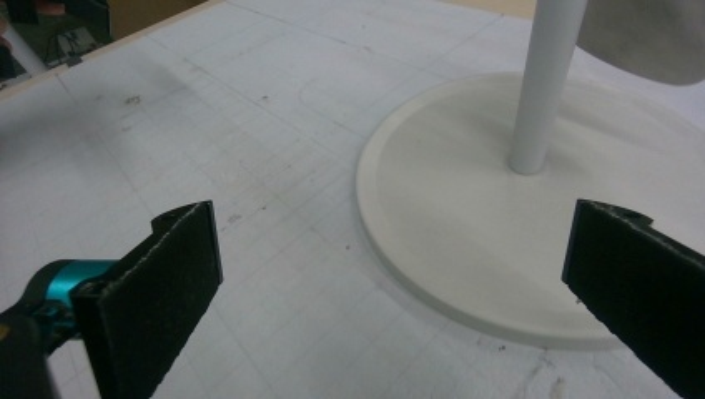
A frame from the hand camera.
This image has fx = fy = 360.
distance camera to the surface at (49, 87) ... 0.444 m.
distance to the surface at (311, 49) minus distance to the surface at (323, 378) ... 0.228 m.
the surface at (231, 353) or the surface at (444, 143) in front ... The surface at (231, 353).
